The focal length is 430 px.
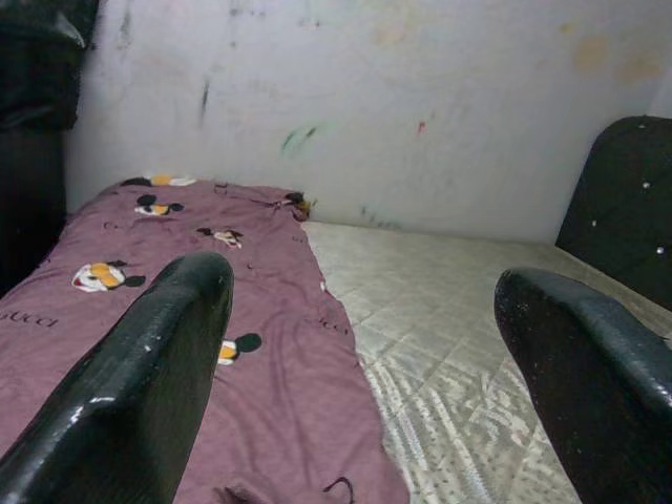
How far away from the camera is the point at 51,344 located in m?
0.676

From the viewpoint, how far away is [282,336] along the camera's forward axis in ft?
2.582

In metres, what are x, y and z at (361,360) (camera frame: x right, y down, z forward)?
(0.042, 0.207, 0.797)

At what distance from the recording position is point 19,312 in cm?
74.2

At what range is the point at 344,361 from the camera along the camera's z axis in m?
0.752

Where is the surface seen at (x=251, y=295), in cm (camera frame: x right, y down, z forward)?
(-18.6, 9.7, 90.8)

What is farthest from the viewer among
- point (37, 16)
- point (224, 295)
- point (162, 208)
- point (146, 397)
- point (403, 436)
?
point (162, 208)

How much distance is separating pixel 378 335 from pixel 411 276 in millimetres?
358

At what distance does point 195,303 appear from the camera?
0.253ft

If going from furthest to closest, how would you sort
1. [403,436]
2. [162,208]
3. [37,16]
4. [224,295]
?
[162,208] → [37,16] → [403,436] → [224,295]

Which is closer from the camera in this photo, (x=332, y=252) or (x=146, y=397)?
(x=146, y=397)

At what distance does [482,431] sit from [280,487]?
0.350m

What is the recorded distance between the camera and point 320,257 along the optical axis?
1.219 meters

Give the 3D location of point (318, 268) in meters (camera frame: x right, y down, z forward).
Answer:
(-0.054, 0.049, 1.123)

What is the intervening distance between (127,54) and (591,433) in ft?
4.804

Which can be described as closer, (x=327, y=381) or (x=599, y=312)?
(x=599, y=312)

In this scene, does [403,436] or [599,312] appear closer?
[599,312]

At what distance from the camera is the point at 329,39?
4.368 feet

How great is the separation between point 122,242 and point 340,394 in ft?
2.206

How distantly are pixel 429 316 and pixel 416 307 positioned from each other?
4.4cm

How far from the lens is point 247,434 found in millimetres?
563

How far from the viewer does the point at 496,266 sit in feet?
4.677

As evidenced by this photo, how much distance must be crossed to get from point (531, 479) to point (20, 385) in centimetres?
72.5
